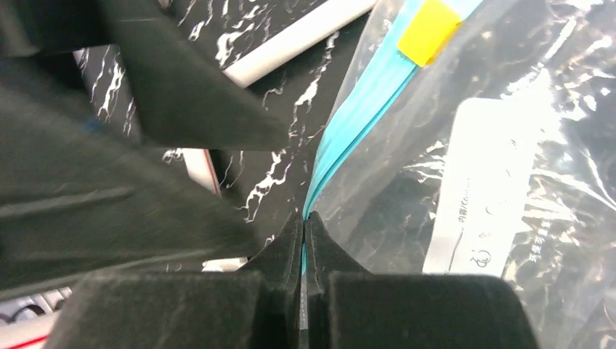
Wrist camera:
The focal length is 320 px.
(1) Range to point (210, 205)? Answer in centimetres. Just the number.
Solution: 8.4
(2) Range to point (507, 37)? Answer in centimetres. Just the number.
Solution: 23.9
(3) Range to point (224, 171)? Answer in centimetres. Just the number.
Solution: 33.9
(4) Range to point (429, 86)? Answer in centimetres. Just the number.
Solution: 25.9
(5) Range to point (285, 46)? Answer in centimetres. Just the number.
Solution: 29.1
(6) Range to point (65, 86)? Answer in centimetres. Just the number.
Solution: 13.6
